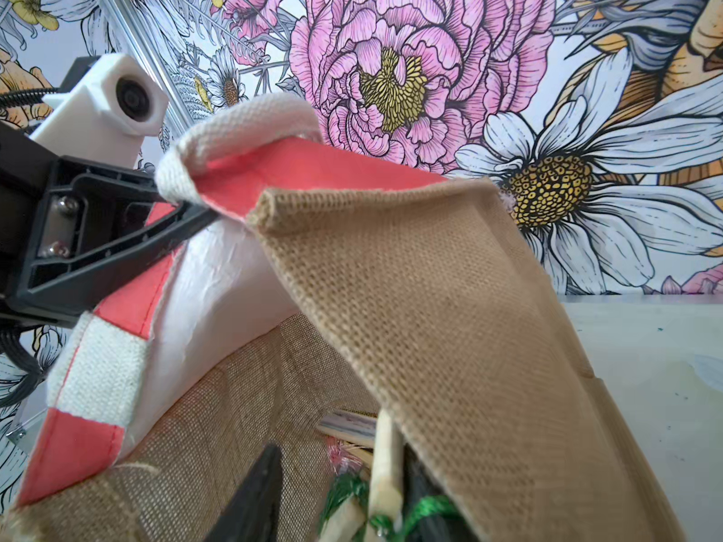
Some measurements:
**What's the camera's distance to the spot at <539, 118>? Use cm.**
About 35.6 centimeters.

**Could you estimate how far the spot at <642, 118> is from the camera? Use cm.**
About 31.7 centimeters.

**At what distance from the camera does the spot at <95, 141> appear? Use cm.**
About 16.1 centimeters.

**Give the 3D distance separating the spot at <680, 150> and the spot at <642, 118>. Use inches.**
About 1.8 inches.

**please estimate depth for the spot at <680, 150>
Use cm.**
About 31.6 centimeters.

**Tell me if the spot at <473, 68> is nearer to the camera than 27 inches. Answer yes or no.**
Yes.

